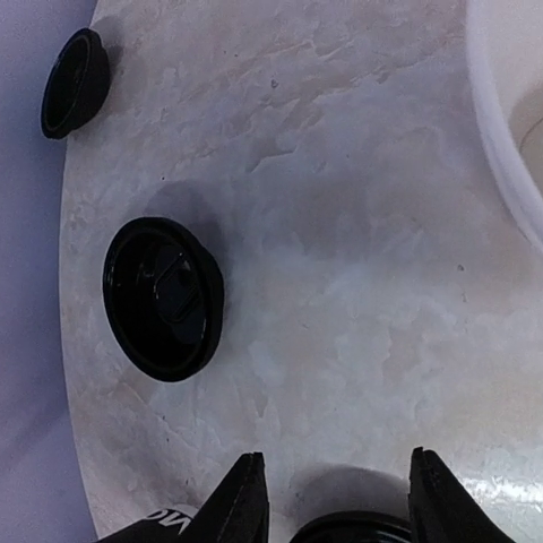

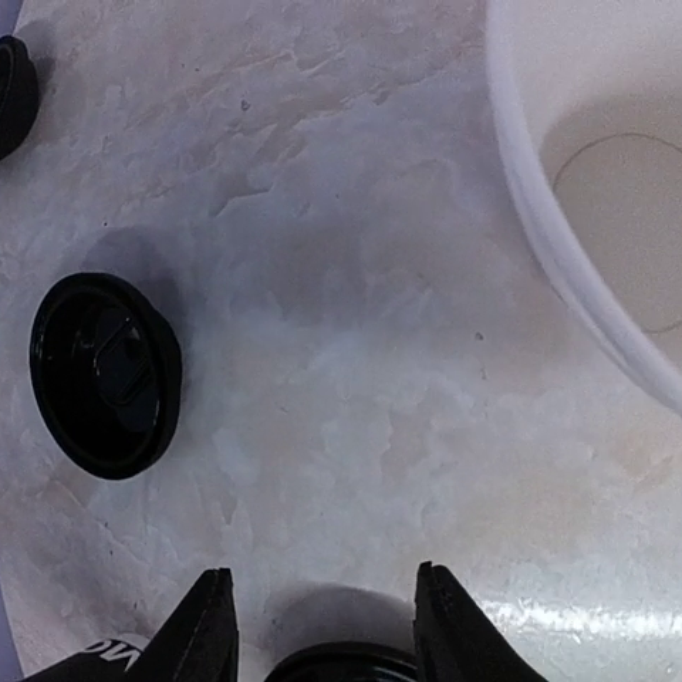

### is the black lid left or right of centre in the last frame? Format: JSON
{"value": "left"}

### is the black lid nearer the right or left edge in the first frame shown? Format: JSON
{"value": "left"}

